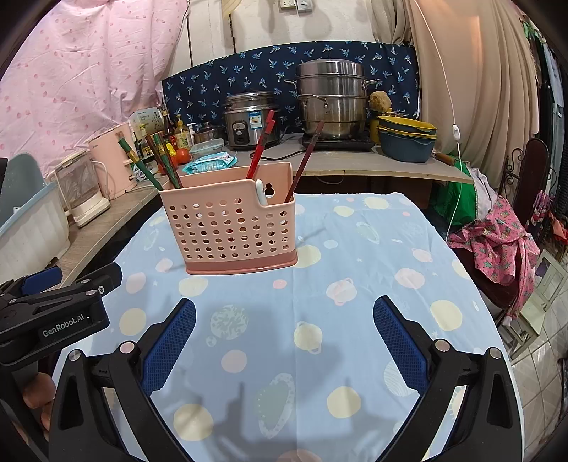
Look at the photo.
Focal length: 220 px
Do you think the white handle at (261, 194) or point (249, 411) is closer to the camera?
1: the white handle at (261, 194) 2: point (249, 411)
2
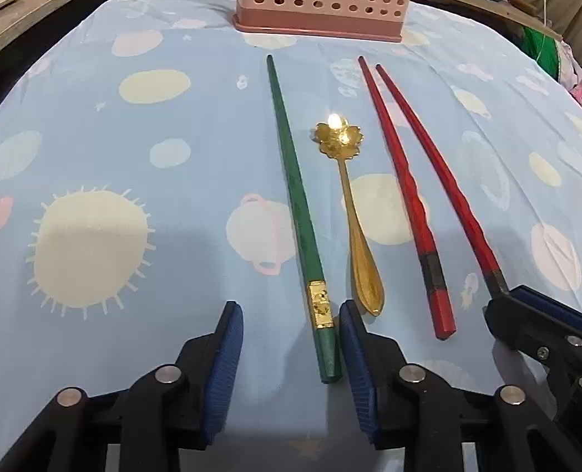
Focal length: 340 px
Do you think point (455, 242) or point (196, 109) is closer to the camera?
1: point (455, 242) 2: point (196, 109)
1
